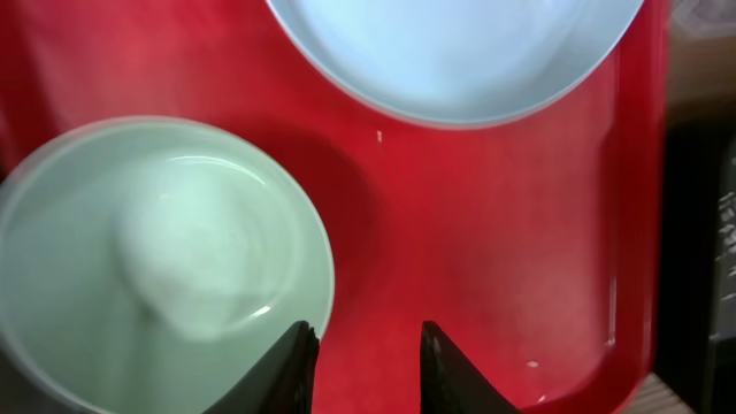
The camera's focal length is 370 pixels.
Is the arm lined up on the red tray @ column 495, row 231, give or take 4 cm? Format: JSON
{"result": false}
How far would my fingertips travel in a straight line to get to the mint-green bowl @ column 151, row 253 in cm? Round it. Format: JSON
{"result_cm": 12}
quick check: the light blue plate @ column 460, row 47 left or right of the tool tip
Format: JSON
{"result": "right"}
What distance is the red tray @ column 495, row 231 from the camera at in cm? Round it. Format: JSON
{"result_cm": 20}
From the camera, how far is the light blue plate @ column 460, row 47 in cm? Round it. Format: JSON
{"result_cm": 18}
